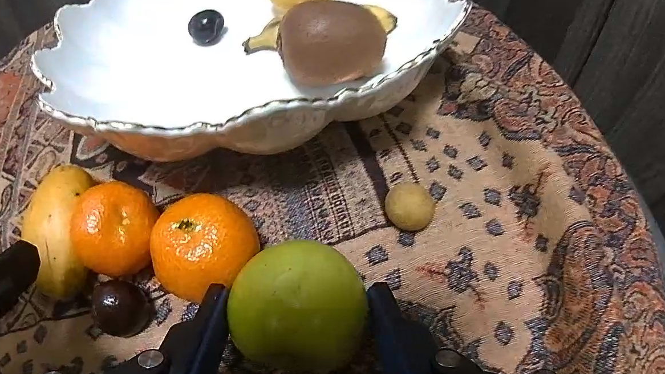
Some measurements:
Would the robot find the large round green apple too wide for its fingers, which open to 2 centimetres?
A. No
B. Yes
B.
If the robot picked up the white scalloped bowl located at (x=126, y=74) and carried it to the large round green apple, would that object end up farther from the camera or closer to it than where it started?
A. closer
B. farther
A.
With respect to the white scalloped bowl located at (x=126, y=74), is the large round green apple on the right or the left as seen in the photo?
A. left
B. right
B.
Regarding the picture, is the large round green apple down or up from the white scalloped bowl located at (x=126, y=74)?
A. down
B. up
A.
